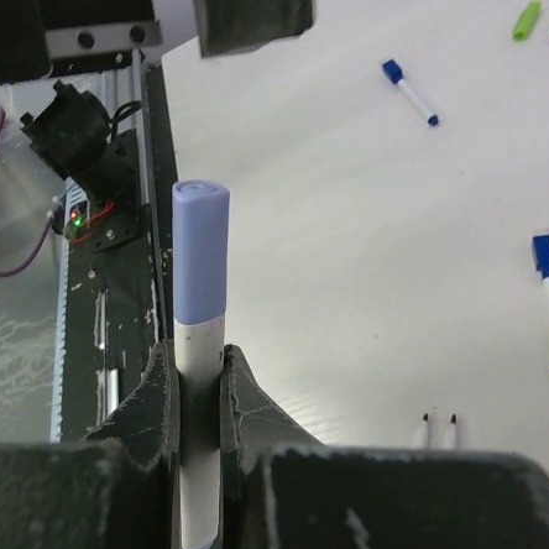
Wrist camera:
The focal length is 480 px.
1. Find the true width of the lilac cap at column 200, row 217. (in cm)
Roughly 1.1 cm.
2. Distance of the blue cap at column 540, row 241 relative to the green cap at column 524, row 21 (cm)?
Roughly 25.5 cm.
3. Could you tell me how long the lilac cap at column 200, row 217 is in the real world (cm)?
Roughly 3.1 cm.
